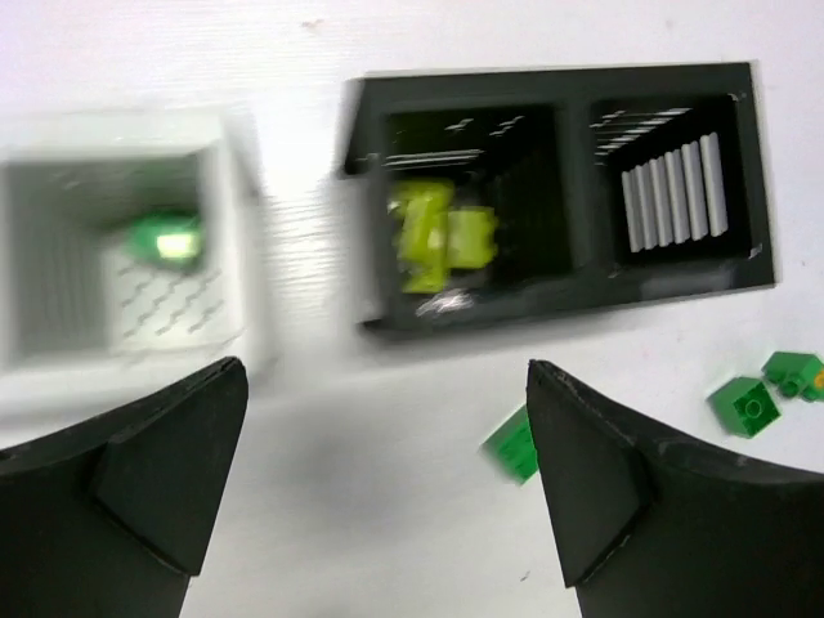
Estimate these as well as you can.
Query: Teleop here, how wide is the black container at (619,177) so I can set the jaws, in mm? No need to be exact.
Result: 102mm wide.
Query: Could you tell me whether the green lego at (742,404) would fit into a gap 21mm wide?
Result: no
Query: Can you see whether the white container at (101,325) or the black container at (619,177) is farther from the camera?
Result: The black container is the more distant one.
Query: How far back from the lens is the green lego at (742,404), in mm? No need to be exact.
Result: About 359mm.
